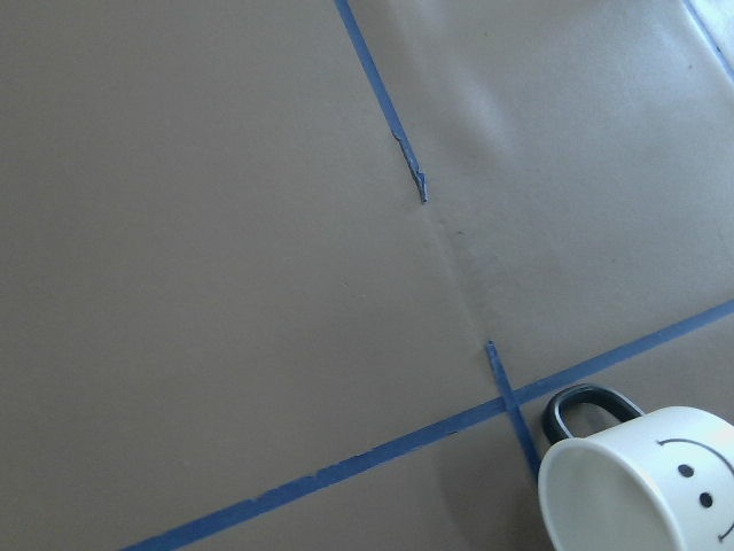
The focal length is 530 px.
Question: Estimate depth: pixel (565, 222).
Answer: 16.2 in.

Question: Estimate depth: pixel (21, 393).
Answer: 10.6 in.

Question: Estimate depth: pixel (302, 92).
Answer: 15.1 in.

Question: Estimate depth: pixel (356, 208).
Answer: 14.3 in.

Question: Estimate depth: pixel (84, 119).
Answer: 13.0 in.

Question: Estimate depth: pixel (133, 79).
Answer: 13.7 in.

